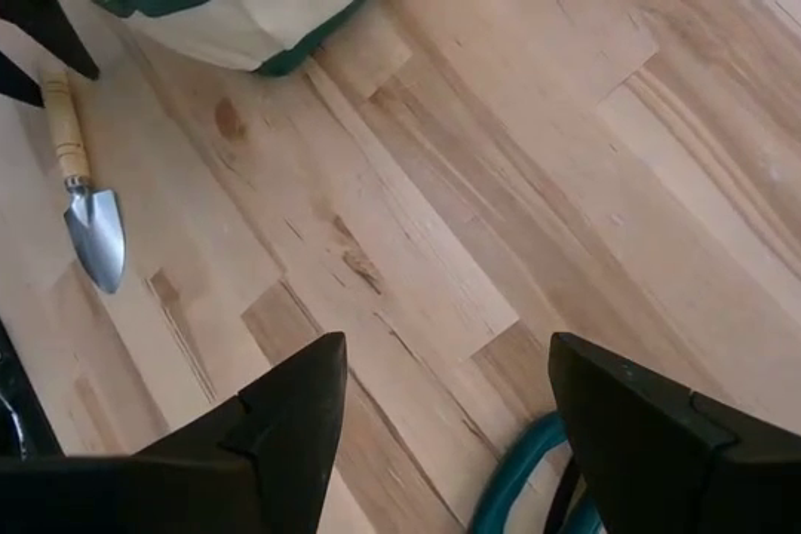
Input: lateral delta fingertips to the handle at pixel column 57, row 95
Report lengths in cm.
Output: Left 26.5 centimetres.
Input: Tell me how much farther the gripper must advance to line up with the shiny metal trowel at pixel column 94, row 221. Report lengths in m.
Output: Around 0.224 metres.
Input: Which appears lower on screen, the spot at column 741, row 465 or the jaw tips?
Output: The spot at column 741, row 465.
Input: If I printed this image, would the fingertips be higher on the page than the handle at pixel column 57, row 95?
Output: No.
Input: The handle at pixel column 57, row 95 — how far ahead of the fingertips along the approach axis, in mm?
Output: Around 265 millimetres.
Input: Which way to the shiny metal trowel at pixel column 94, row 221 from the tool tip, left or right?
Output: Left.
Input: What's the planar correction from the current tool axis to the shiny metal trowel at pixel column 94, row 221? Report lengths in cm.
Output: Left 23.2 centimetres, down 3.2 centimetres.
